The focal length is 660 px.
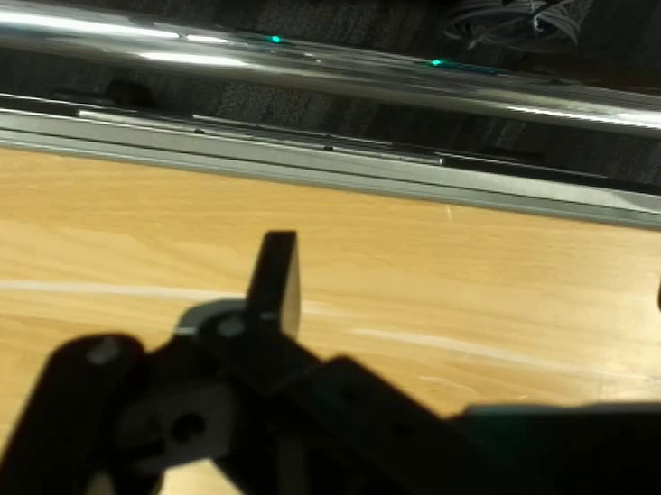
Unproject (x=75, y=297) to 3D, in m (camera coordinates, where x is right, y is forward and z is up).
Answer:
(-0.113, 0.305, -0.022)

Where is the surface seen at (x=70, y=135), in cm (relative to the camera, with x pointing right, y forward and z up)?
(-11.6, 30.6, 5.1)

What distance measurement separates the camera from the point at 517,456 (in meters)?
0.076

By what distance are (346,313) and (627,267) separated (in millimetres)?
133

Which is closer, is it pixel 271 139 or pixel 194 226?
pixel 194 226

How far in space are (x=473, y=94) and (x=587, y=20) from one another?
0.966 meters

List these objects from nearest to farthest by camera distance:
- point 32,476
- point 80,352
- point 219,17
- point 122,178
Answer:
point 32,476 → point 80,352 → point 122,178 → point 219,17

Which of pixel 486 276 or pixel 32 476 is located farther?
pixel 486 276

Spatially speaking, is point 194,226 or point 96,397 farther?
point 194,226

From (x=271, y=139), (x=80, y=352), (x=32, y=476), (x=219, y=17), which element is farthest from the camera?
(x=219, y=17)

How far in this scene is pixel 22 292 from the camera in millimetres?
305

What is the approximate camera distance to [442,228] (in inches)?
11.77

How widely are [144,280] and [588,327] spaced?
0.677 ft

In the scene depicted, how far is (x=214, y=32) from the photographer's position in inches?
12.19

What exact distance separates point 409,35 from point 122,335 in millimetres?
1085

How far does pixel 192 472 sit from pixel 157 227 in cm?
11.9

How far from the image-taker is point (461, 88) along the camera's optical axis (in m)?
0.310

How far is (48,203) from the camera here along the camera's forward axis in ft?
0.971

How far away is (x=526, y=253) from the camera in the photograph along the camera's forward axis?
301 mm

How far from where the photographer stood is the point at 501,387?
0.314 meters

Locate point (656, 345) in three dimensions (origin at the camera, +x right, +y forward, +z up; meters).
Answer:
(0.157, 0.310, -0.047)

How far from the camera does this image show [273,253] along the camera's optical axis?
0.142 meters

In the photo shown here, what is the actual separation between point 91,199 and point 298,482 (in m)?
0.227
